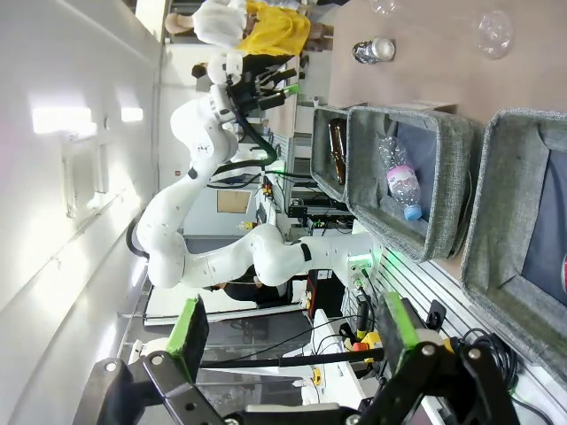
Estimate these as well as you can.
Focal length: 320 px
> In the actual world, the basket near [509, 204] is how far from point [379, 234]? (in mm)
273
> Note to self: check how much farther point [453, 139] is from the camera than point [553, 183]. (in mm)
99
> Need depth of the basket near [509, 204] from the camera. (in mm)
332
